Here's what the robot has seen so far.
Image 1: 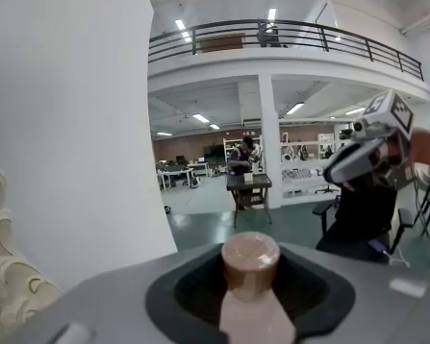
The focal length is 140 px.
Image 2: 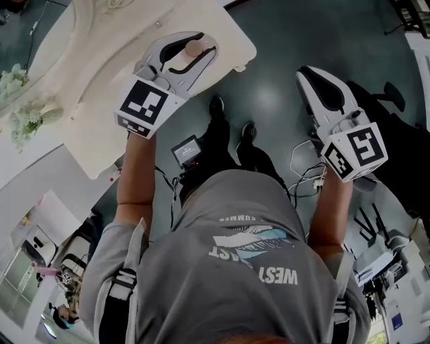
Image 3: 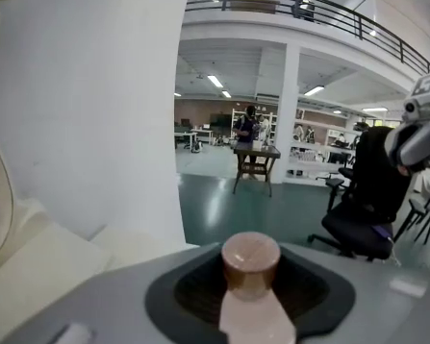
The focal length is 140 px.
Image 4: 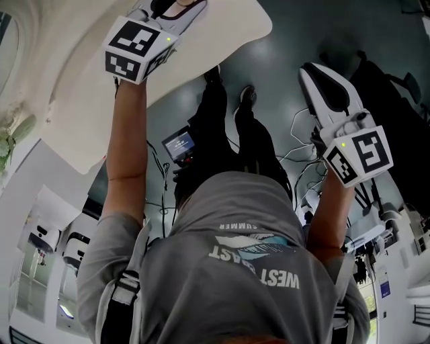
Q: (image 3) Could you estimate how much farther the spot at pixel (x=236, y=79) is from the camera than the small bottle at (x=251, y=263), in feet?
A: 12.6 ft
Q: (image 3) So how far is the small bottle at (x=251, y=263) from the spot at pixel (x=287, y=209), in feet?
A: 5.9 ft
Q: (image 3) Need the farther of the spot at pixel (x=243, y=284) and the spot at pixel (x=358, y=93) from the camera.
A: the spot at pixel (x=358, y=93)
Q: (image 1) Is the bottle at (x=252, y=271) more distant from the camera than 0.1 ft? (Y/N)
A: Y
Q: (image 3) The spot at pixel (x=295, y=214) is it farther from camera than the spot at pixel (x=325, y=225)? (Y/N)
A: Y
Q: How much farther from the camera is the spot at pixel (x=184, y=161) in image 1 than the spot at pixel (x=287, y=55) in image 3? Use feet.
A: 11.0 ft
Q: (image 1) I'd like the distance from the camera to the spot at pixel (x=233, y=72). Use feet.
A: 6.9 ft
